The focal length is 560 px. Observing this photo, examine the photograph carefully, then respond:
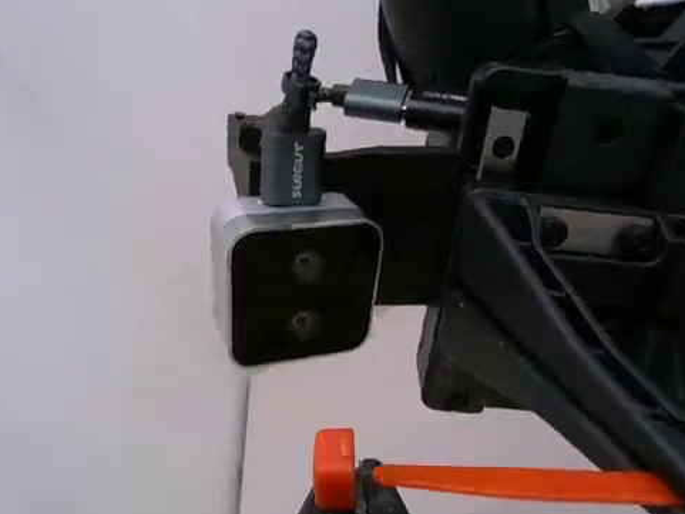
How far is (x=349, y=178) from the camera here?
0.517ft

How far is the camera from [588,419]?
100mm

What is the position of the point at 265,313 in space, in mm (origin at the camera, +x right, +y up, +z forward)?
(-20, -15, 146)

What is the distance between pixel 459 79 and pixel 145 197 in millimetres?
763

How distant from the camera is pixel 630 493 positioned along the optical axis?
8.4 cm

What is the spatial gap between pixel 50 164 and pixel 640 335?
0.848 meters

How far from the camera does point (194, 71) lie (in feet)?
2.669

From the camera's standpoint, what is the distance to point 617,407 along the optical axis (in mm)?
94

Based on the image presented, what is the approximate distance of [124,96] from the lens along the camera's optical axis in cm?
81.9

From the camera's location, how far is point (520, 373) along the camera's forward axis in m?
0.118

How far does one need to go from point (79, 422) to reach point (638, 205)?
1.987ft

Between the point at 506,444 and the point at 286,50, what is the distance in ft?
1.995

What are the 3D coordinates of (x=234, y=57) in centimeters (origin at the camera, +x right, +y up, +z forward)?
(-15.4, 28.4, 81.1)

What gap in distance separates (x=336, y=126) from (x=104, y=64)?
339mm

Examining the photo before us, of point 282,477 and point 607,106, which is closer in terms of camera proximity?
point 607,106

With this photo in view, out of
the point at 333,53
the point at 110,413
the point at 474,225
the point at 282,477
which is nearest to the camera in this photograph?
the point at 474,225

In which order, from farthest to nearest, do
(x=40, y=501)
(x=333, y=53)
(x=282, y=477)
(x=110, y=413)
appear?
1. (x=333, y=53)
2. (x=282, y=477)
3. (x=110, y=413)
4. (x=40, y=501)

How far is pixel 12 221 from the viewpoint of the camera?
0.664 metres

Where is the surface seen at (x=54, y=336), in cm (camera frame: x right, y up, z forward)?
(-32.6, -9.1, 62.7)

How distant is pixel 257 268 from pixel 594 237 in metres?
0.084

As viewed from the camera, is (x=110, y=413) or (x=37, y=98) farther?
(x=37, y=98)

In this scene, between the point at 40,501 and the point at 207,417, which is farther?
the point at 207,417

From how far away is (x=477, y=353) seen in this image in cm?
13.5
